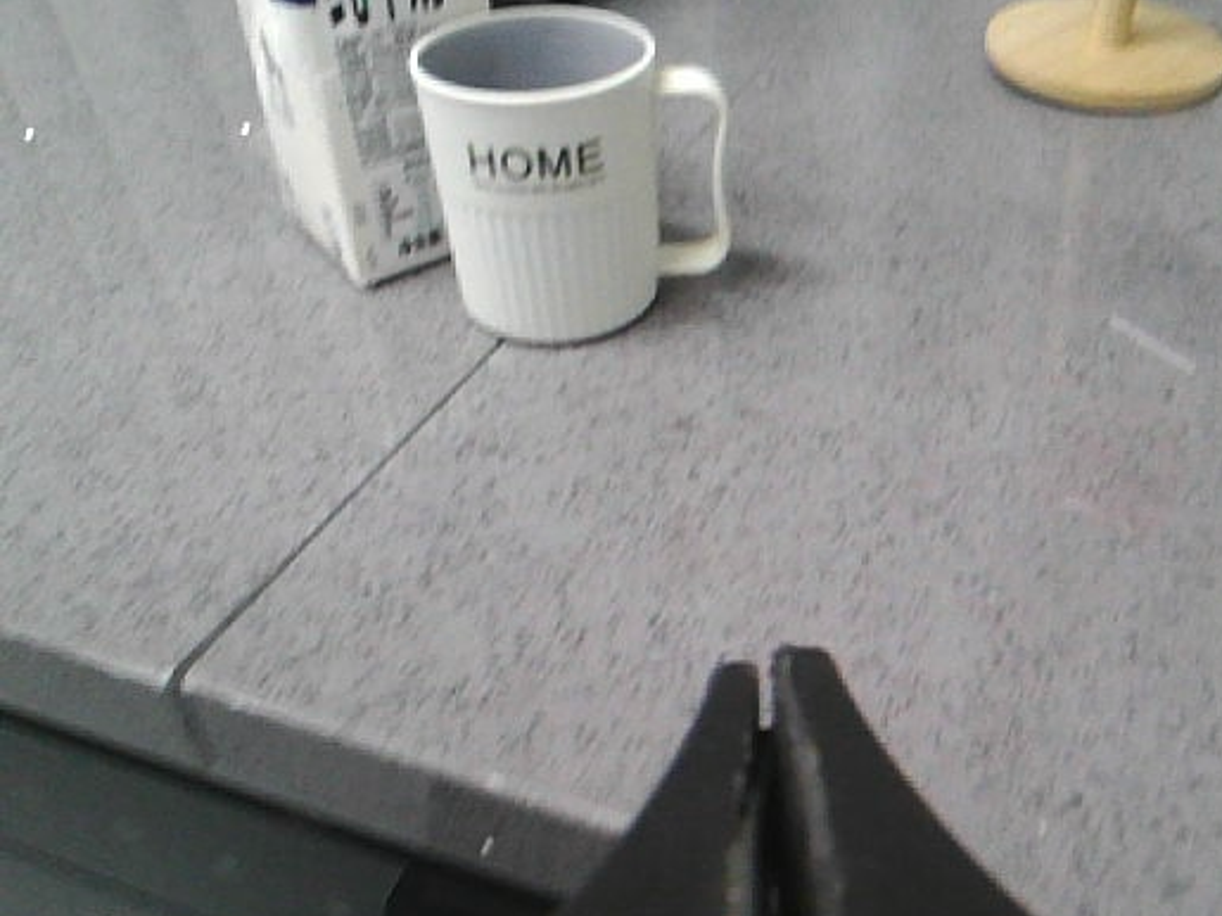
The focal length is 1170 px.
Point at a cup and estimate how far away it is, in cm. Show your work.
Position in the image: (546, 255)
Endpoints: (550, 5), (621, 323)
Apparent size = sqrt((621 - 550)^2 + (323 - 5)^2) = 326 px
Physical size: about 11.7 cm
Distance from the camera = focal length * physical size / apparent size = 1170 * 11.7 / 326 = 42.0 cm
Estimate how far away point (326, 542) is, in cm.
35.3
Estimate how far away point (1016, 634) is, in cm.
32.1
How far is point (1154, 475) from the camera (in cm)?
37.2
